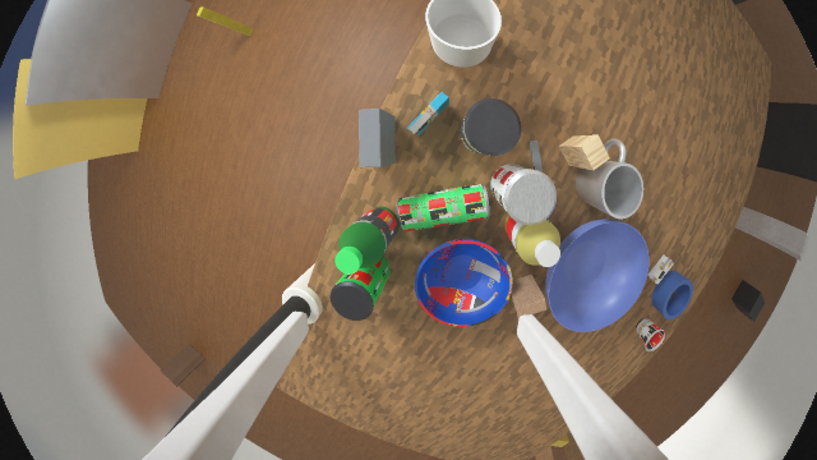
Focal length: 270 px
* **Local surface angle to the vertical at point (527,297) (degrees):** 1°
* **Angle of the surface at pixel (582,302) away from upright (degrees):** 52°
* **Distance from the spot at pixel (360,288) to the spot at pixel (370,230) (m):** 0.083 m
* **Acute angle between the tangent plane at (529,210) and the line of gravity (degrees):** 90°
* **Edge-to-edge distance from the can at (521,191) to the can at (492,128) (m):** 0.027 m
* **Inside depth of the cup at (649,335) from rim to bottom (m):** 0.058 m
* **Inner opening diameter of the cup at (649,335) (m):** 0.053 m
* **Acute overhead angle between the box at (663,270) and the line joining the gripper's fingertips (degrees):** 54°
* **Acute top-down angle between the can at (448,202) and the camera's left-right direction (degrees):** 12°
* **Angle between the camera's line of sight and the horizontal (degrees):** 71°
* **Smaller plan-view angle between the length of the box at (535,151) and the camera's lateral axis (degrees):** 77°
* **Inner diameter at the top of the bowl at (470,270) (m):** 0.146 m
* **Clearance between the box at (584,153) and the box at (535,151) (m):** 0.036 m
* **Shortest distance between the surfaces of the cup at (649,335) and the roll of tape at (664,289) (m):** 0.023 m
